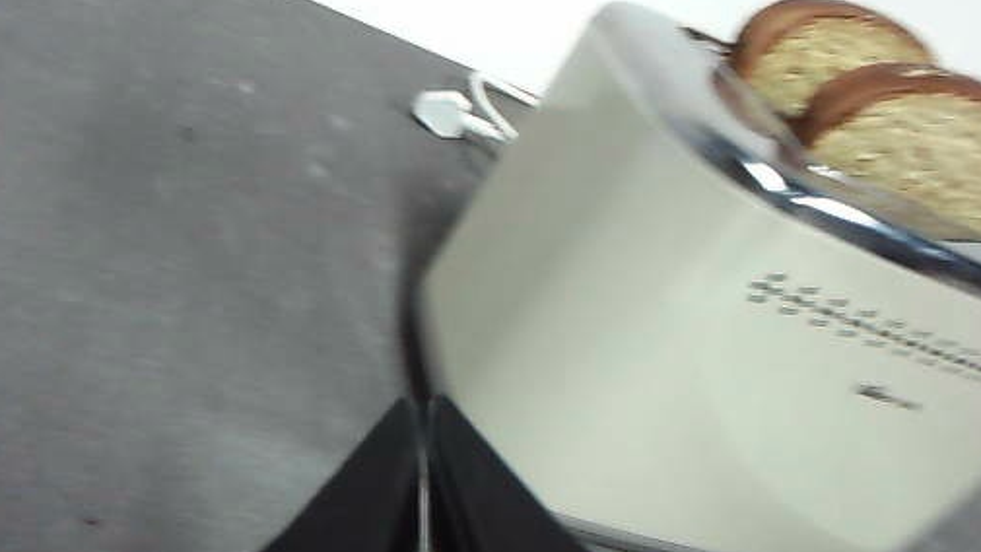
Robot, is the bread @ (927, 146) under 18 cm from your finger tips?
No.
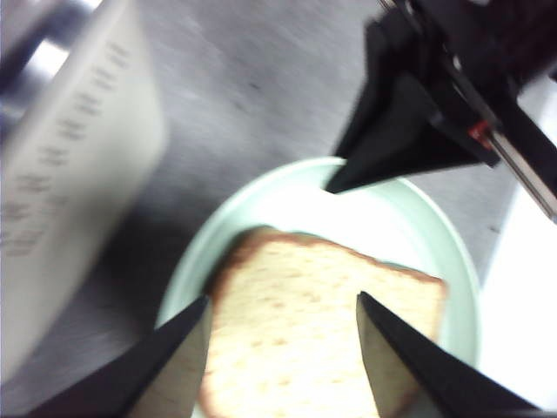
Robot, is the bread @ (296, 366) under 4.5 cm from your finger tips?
No.
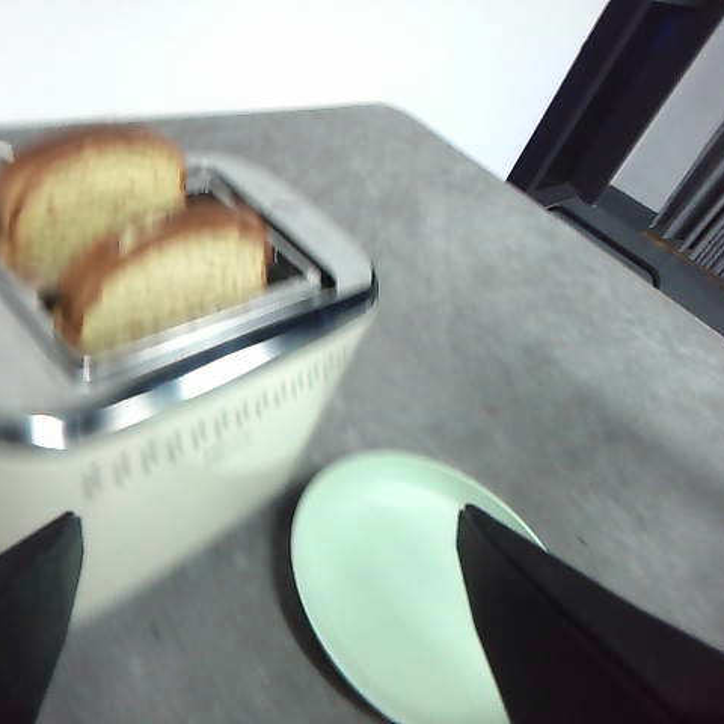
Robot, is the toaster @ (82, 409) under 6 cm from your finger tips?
No.
